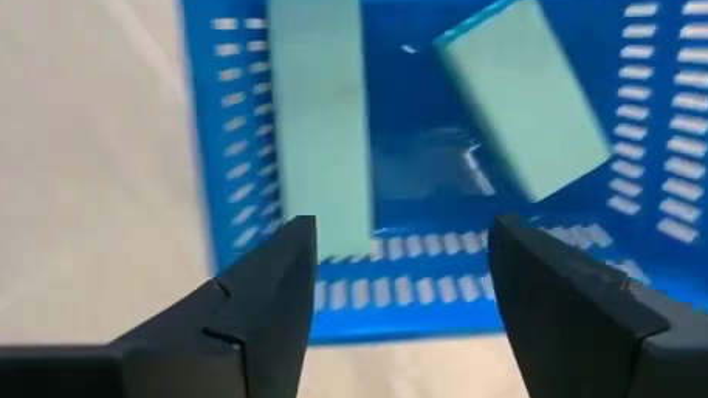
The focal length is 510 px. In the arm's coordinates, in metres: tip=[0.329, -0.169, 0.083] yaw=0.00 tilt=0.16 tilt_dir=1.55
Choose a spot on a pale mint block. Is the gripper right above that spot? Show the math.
Pale mint block: pixel (313, 17)
Where the gripper would land: (394, 158)
Offset right in the image ~ -0.027 m
Offset up in the image ~ 0.051 m
Image right, in the arm's axes = (cos(yaw), sin(yaw)) = (cos(0.00), sin(0.00)) = (1.000, 0.000)
Image up, in the arm's axes = (-sin(yaw), cos(yaw)) = (0.000, 1.000)
Move = offset right * image right + offset up * image up = -0.027 * (1.000, 0.000) + 0.051 * (0.000, 1.000) = (-0.027, 0.051) m
Goal = tip + move = (0.329, -0.169) + (-0.027, 0.051) = (0.302, -0.118) m
Length of the move = sqrt((-0.027)**2 + 0.051**2) = 0.058 m
Lined up (within 0.02 m)? 0.058 >= 0.02, so no
